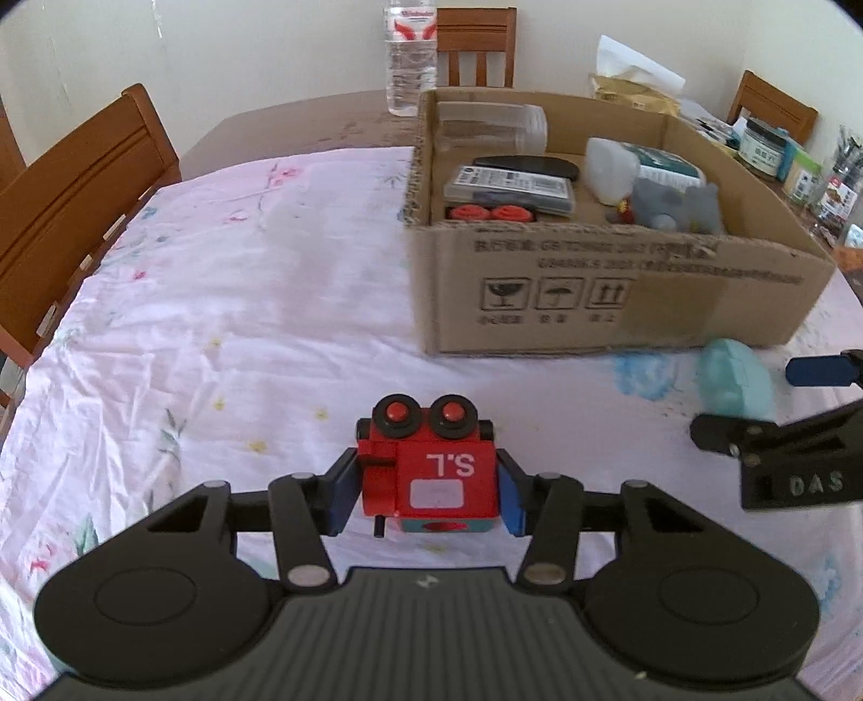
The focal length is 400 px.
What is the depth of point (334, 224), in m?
0.272
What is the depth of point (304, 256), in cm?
24.7
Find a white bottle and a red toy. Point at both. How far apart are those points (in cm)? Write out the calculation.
White bottle: pixel (411, 27), depth ≈ 33.7 cm
Red toy: pixel (430, 463), depth ≈ 13.1 cm
Offset in the image plane ≈ 41.3 cm
Depth offset = 33.7 - 13.1 = 20.6 cm
Distance = sqrt(offset in the image plane^2 + depth offset^2) = sqrt(41.3^2 + 20.6^2) = 46.2 cm
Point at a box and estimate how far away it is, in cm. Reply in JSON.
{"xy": [580, 283], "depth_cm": 15.7}
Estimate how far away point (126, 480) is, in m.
0.151
